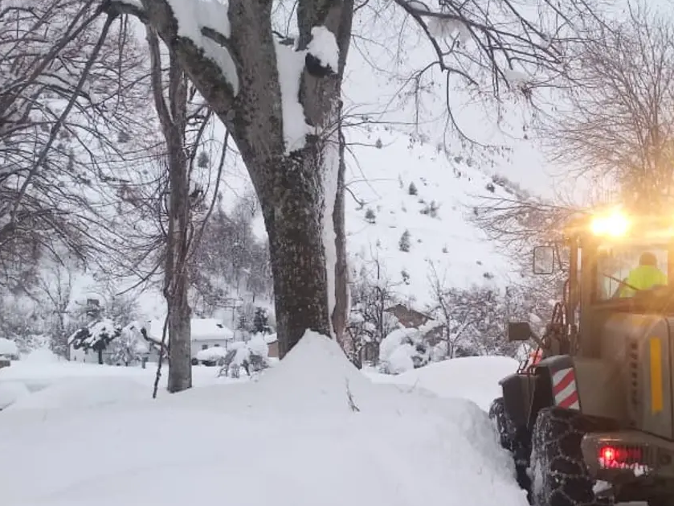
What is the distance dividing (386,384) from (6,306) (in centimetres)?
4160

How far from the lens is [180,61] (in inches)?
320

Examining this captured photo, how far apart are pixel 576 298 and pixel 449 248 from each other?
52.3 m

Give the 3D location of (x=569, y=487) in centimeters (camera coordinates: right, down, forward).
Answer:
(173, 175, 667)

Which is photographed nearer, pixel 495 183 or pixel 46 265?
pixel 46 265

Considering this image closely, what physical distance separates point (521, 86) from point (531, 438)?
11.5 ft

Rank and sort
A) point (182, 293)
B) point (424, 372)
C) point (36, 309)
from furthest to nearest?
1. point (36, 309)
2. point (424, 372)
3. point (182, 293)

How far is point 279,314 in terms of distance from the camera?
8.17 m

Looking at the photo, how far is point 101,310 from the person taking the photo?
167 ft

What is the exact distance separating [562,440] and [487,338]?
33136 millimetres

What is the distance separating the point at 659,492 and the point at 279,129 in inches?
168

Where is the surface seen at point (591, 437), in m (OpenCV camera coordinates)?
(1.78, 1.29, 6.27)

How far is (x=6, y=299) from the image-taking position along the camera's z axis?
45.0 meters

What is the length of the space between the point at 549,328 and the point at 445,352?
1161 inches

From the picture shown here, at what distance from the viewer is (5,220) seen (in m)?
15.9

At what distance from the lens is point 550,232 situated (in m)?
22.0

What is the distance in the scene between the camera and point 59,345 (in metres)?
53.0

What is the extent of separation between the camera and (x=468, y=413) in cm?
812

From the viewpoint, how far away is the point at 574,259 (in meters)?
8.40

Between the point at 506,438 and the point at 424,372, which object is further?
the point at 424,372

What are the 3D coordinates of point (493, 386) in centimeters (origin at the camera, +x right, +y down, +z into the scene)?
(288, 245, 1669)

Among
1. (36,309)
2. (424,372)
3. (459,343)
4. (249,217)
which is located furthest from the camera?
(36,309)

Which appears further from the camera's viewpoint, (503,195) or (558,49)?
(503,195)
